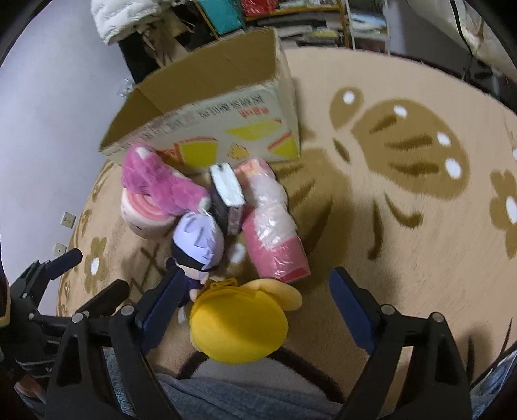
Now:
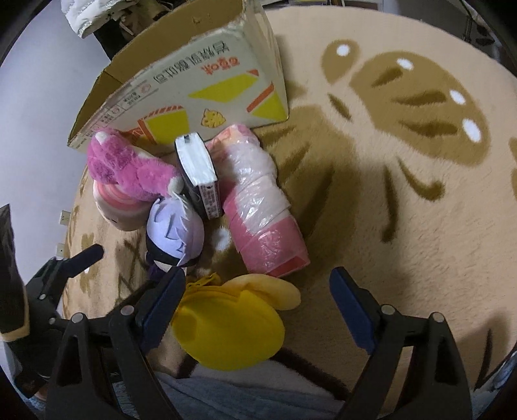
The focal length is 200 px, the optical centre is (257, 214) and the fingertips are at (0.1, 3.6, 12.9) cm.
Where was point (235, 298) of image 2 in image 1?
[252, 296]
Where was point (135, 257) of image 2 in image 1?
[151, 264]
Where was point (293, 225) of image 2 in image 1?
[299, 243]
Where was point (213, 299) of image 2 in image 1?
[233, 296]
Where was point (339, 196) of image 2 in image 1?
[336, 223]
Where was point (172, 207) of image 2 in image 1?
[201, 221]
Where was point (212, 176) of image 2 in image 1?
[241, 200]
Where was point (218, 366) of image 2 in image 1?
[227, 360]
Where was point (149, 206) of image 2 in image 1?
[175, 219]
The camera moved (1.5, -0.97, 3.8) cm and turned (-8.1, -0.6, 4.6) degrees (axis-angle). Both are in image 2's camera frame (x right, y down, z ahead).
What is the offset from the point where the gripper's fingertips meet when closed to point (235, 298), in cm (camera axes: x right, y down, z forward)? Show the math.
Match in image 1: (252, 296)
Lens distortion: small
With the camera's turn undone = (252, 296) rotated by (8.1, 0.6, -4.6) degrees = (259, 265)
Shift in y = 265 - 298 = -33 px
Pixels from centre = 265 - 214 = 51 px
Depth = (focal length × move down - pixels from centre × move ahead) / shift = (200 × (-0.97) - 51 × 3.8) / (-33) = (-194 - 193.8) / (-33) = -387.8 / (-33) = 11.8 cm
Right of the camera ≈ -1.4 cm
Down from the camera ≈ 5.3 cm
Offset = (right, down, depth) - fingertips = (-1.4, 5.3, 11.8) - (0.1, 3.6, 12.9) = (-1.5, 1.7, -1.1) cm
Between the fingers? maybe
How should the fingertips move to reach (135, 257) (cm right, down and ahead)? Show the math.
Match in image 1: (151, 264)
Lens distortion: too large to triangulate
Estimated depth ≈ 21.3 cm
Right of the camera ≈ -15.3 cm
Down from the camera ≈ 5.5 cm
Offset = (right, down, depth) - fingertips = (-15.3, 5.5, 21.3) - (0.1, 3.6, 12.9) = (-15.4, 1.9, 8.4) cm
Between the fingers? no
